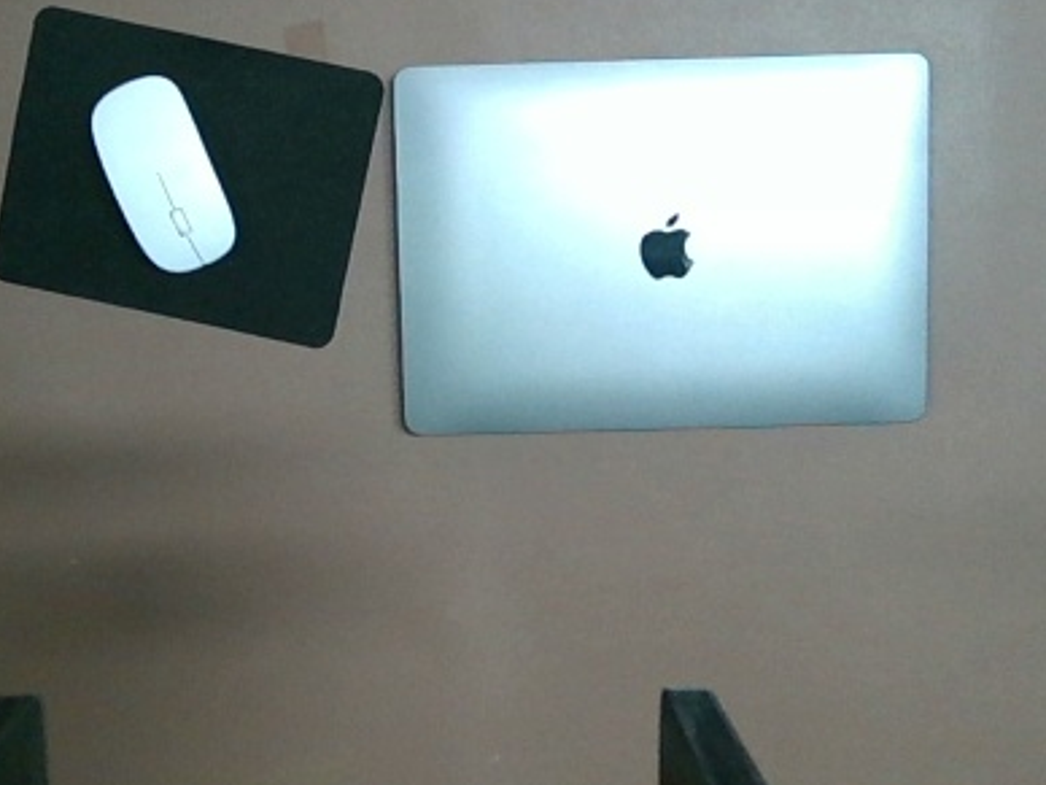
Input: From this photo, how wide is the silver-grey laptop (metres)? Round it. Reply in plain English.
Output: Best guess: 0.21 metres.
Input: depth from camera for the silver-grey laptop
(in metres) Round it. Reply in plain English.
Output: Roughly 0.60 metres.
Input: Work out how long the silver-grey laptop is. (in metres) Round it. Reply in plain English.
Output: It measures roughly 0.30 metres.
